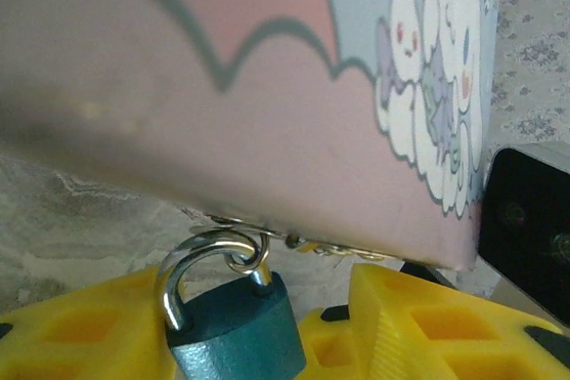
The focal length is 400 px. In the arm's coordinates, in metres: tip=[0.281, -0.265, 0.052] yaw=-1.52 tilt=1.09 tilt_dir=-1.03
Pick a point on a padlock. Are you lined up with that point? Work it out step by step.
Padlock: at (233, 324)
Going straight down, the gripper lands at: (148, 256)
Gap right in the image ≈ -0.020 m, ignoring height (the point only appears right of the landing spot because of the viewpoint)
Gap up in the image ≈ 0.000 m
Image right, in the arm's axes = (cos(yaw), sin(yaw)) = (cos(-1.52), sin(-1.52)) = (0.051, -0.999)
Image up, in the arm's axes = (-sin(yaw), cos(yaw)) = (0.999, 0.051)
Move = gap right × image right + gap up × image up = -0.020 × (0.051, -0.999) + 0.000 × (0.999, 0.051) = (-0.001, 0.020) m
Target = tip + move = (0.281, -0.265) + (-0.001, 0.020) = (0.280, -0.245) m
Distance to move = √((-0.001)² + 0.020²) = 0.02002 m
Lined up (within 0.02 m)? 0.02002 ≥ 0.02, so no
